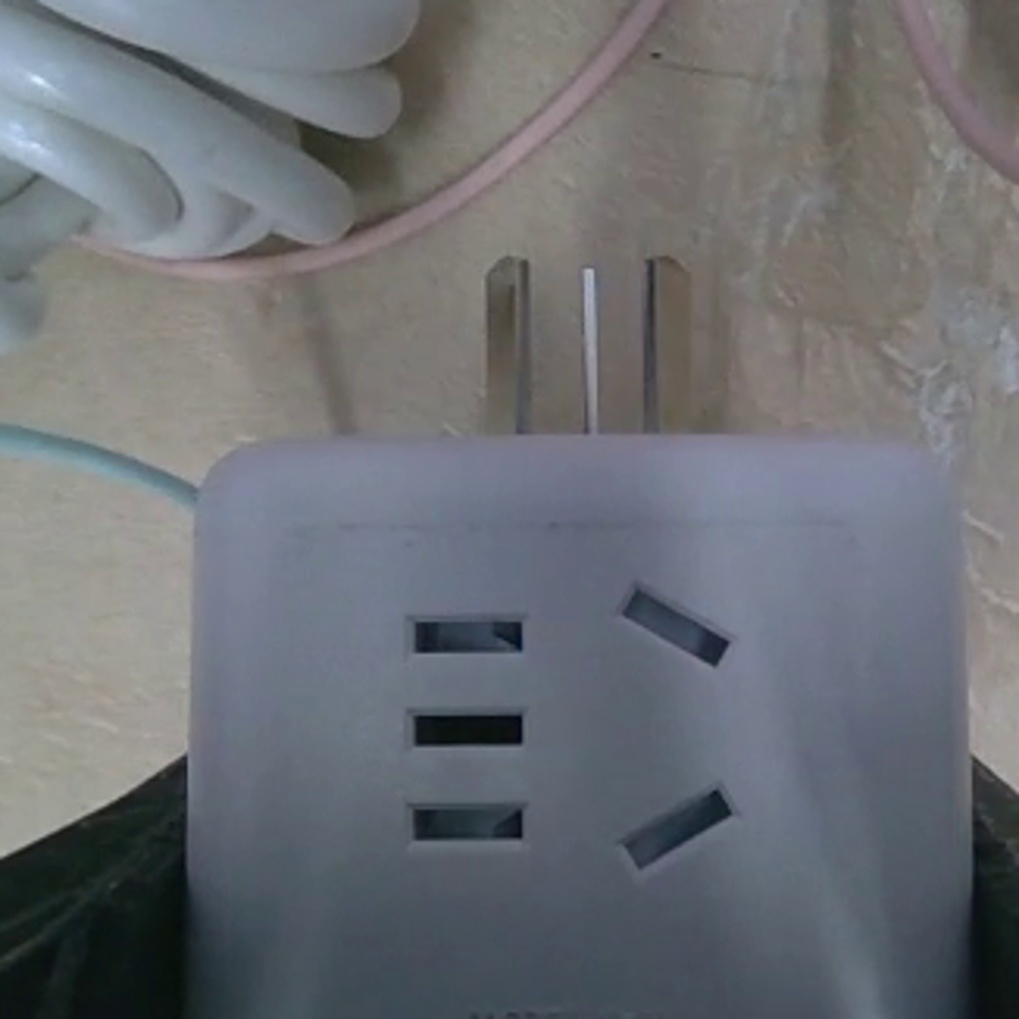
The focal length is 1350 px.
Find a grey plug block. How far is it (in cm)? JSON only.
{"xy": [576, 754], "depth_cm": 9.1}
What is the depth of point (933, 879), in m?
0.092
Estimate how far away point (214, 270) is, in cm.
16.9
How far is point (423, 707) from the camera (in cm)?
9.1
